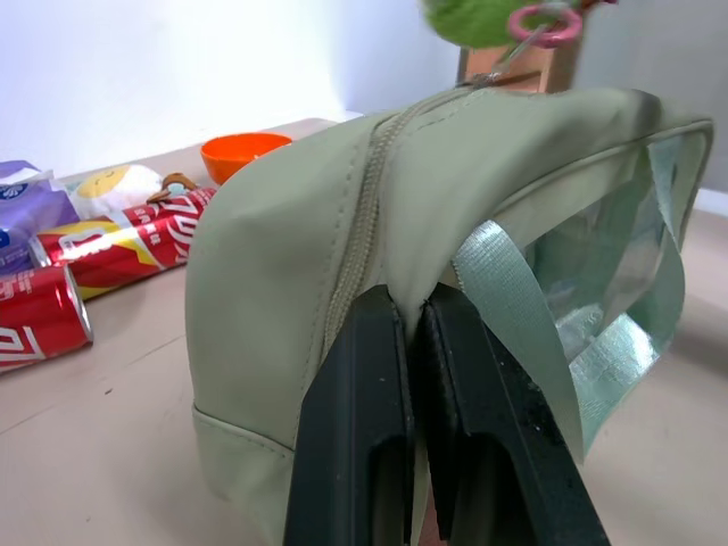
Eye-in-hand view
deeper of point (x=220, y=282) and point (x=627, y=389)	Point (x=627, y=389)
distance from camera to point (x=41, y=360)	0.27 m
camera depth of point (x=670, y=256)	0.20 m
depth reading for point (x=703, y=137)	0.17 m
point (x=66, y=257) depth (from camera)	0.31 m
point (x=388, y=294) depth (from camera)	0.09 m
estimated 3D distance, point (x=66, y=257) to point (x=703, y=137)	0.37 m
